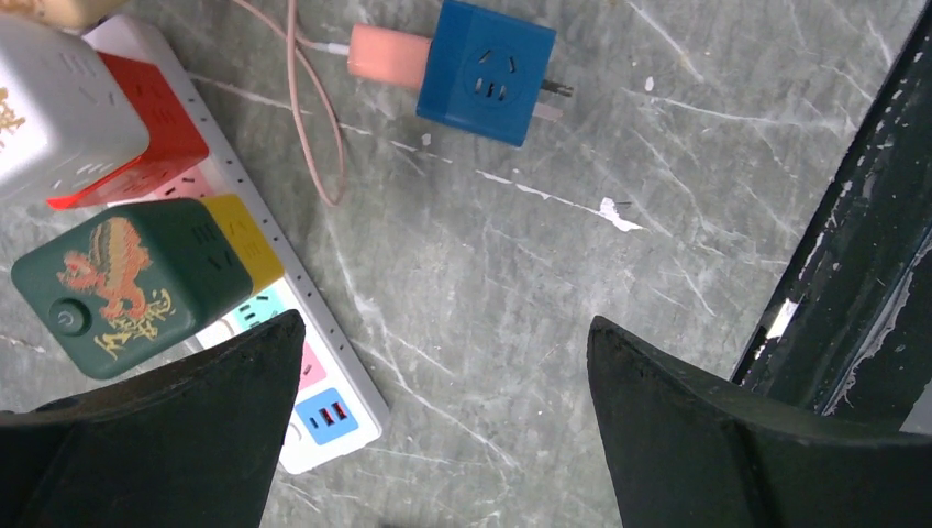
If the gripper moves right in the camera's view, relative to the white power strip is it heading toward it or away from it? away from it
Which way should the wrist camera pan, right or left, to push the white cube at (x=73, y=127) out of the image soonest? right
If the image's left-right axis were reversed, which side of the white cube at (x=73, y=127) would the white power strip be on: right or left? left
If the rule is 'grab the white cube at (x=73, y=127) unless it is farther from the camera than the white power strip', should the white cube at (x=73, y=127) be grabbed? yes
A helper must lay a rope straight from the camera to one object. Which requires the shortest rope, the white power strip or the white cube at (x=73, y=127)? the white cube
Rotate this image 180 degrees: would the white cube at (x=73, y=127) then appear lower than the white power strip? yes
